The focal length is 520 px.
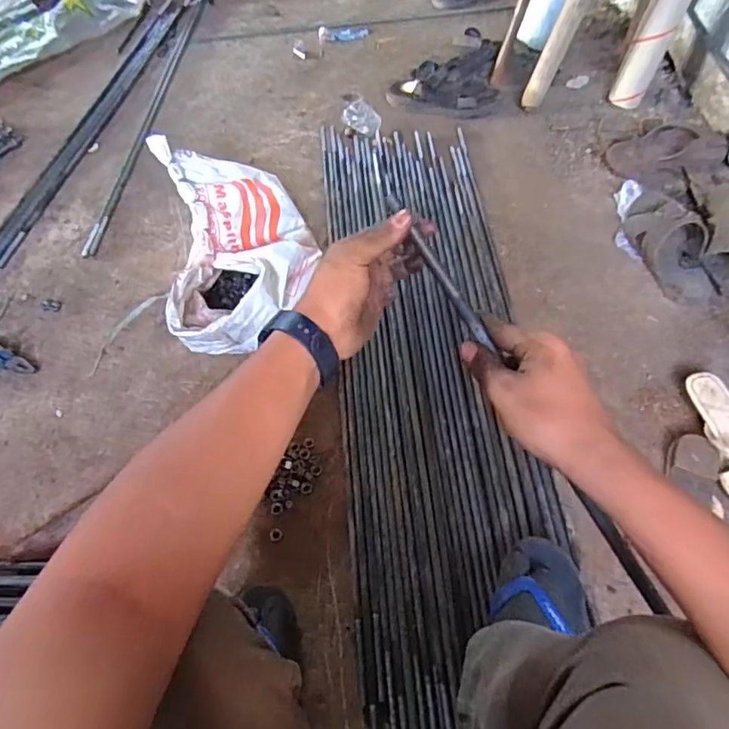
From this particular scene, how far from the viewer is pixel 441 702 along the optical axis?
0.655 meters

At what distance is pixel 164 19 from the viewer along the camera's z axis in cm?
164.4

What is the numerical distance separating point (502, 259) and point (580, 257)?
0.507ft

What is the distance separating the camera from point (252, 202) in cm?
103.3

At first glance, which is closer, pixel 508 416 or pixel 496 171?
pixel 508 416

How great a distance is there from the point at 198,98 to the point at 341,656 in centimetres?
138.0

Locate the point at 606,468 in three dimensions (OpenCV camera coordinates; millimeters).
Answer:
(143, 61, 309)

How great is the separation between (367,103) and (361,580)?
1.129 m

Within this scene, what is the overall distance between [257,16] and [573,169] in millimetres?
1133

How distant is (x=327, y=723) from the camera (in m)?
0.662

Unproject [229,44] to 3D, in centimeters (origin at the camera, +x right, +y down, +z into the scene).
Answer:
(-40.2, -95.4, 156.3)

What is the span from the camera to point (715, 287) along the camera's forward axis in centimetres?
98.9

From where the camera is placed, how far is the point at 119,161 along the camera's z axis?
1281mm

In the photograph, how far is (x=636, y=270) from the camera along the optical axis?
1.023 m

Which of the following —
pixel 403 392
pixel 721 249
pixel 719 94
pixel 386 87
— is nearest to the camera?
pixel 403 392

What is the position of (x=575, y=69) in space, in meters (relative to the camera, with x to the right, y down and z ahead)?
(0.561, -0.784, 1.393)

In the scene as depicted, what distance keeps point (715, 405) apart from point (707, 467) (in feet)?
0.367

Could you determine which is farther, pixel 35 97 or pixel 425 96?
pixel 35 97

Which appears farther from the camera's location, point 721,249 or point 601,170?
point 601,170

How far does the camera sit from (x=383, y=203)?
112.9cm

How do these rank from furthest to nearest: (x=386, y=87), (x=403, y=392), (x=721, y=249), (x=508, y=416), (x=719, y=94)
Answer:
(x=386, y=87)
(x=719, y=94)
(x=721, y=249)
(x=403, y=392)
(x=508, y=416)

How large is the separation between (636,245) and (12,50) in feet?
5.787

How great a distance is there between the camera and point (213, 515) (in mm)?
301
